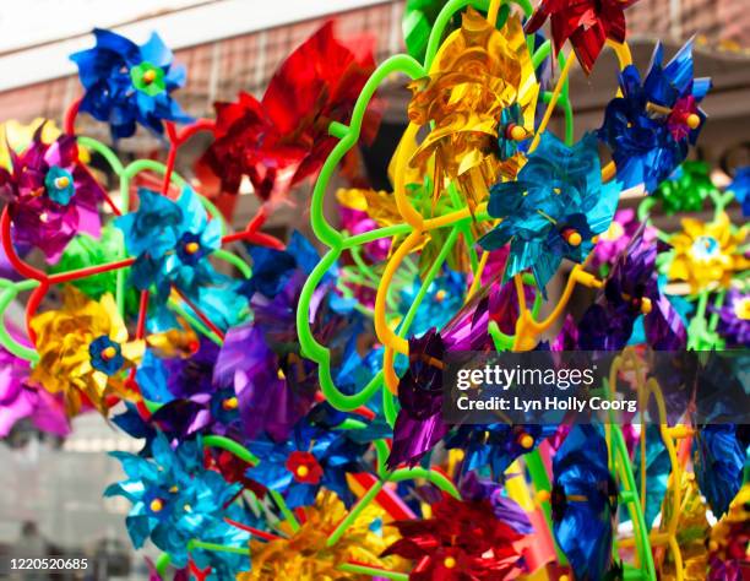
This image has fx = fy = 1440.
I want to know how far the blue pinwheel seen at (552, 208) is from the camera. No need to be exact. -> 836 millimetres.
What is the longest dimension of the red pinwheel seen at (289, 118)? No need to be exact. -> 131 millimetres.
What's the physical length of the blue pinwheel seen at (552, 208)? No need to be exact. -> 96 millimetres.
